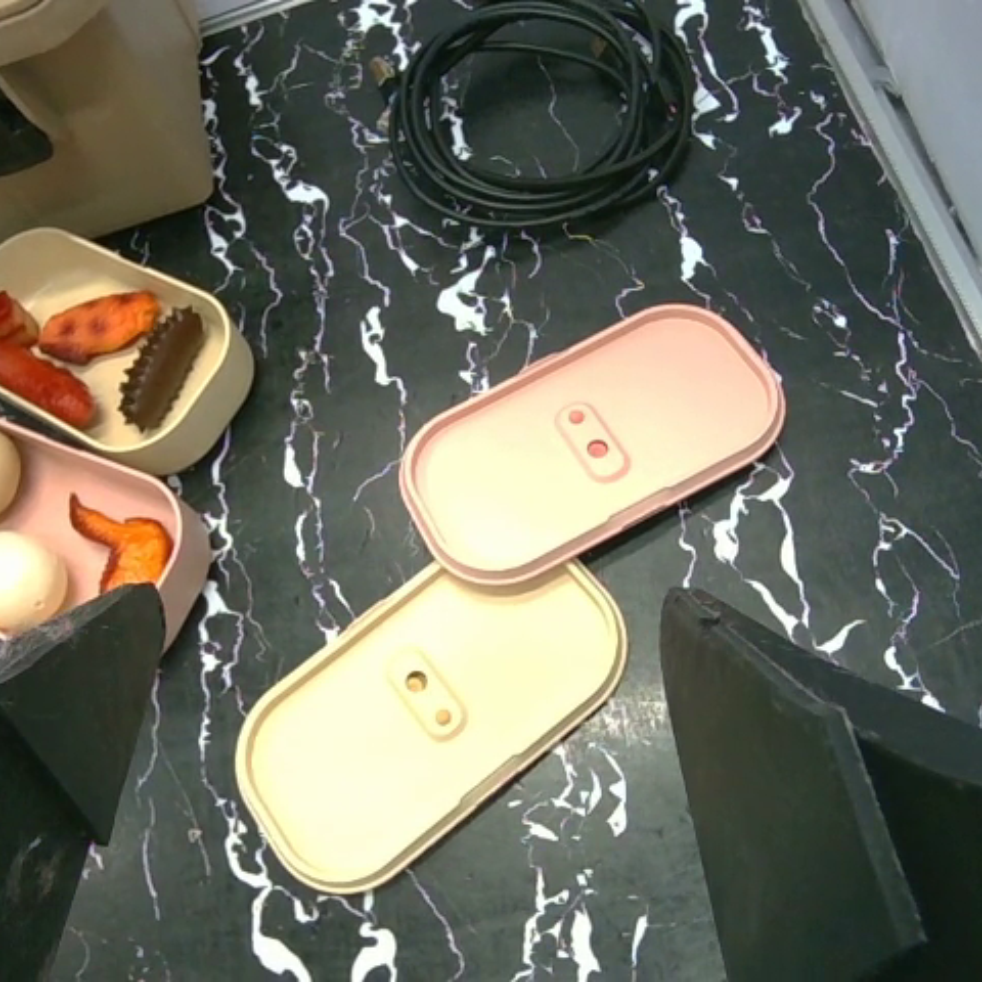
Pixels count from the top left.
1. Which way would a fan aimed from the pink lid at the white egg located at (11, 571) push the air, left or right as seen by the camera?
left
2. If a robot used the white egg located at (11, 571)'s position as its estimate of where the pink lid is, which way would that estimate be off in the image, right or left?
left
